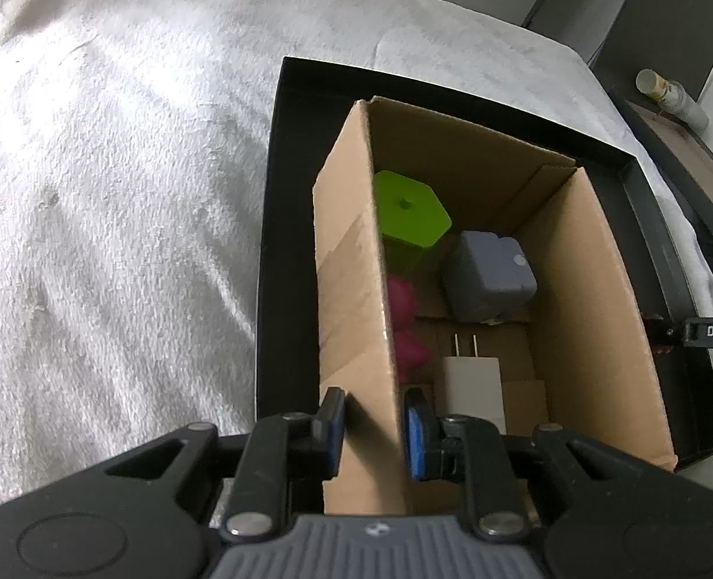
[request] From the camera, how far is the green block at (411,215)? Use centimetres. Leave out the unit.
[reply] 22.8
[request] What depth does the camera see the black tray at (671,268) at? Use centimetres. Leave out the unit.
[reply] 36.8
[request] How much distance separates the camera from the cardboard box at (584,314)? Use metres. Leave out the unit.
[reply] 0.230
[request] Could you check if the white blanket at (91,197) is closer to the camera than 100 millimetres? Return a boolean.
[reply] false
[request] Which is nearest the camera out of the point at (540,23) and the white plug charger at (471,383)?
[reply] white plug charger at (471,383)
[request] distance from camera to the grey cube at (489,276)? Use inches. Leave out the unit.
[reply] 9.0
